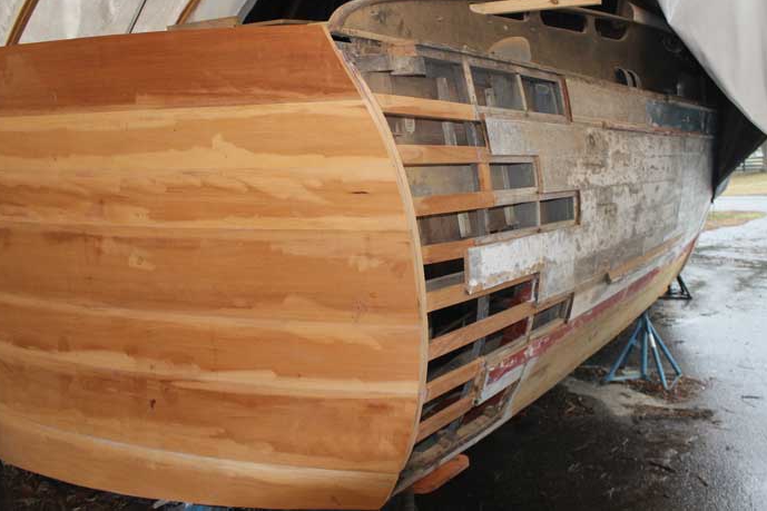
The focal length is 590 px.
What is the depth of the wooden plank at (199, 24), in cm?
177.1
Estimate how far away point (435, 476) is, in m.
1.994
